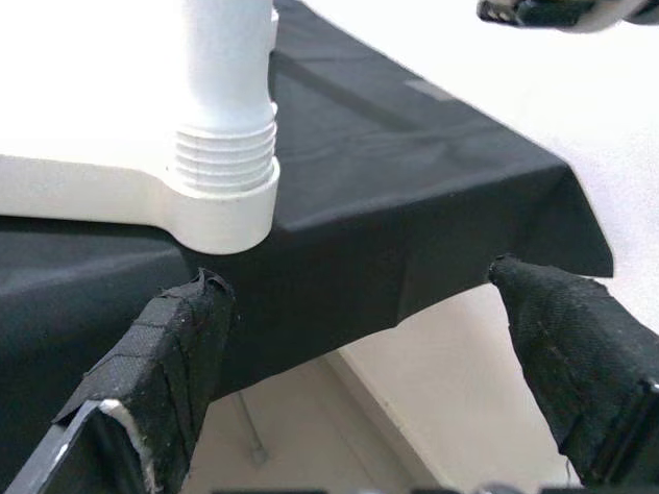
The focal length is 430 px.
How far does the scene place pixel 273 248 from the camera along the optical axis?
209 mm

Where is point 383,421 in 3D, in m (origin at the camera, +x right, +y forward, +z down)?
(0.103, 0.807, 0.335)

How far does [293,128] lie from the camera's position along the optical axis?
0.996ft

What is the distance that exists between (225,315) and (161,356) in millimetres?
36

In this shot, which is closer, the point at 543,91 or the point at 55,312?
the point at 55,312

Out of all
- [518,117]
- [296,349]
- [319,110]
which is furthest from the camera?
[518,117]

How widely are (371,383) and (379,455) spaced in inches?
6.27

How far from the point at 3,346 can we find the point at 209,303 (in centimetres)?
12.1

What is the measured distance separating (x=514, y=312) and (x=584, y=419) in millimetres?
30

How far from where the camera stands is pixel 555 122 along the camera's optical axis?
40.4 centimetres

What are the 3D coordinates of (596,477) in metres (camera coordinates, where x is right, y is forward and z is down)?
(0.042, 0.066, 0.037)

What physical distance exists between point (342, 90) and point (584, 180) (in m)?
0.24

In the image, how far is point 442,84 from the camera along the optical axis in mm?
493

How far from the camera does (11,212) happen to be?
7.32 inches

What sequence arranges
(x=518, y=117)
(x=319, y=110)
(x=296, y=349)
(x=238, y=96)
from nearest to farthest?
(x=238, y=96)
(x=296, y=349)
(x=319, y=110)
(x=518, y=117)

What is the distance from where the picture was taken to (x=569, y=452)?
0.238 feet

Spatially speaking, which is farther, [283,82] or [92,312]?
[283,82]

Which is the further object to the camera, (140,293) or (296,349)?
(296,349)

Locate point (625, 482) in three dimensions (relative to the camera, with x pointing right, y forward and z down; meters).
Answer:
(0.045, 0.064, 0.036)

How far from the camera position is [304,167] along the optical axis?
0.868ft

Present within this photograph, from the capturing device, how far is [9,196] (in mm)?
183

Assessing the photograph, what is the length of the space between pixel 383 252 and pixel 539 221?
176 millimetres

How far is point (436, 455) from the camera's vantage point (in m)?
0.74
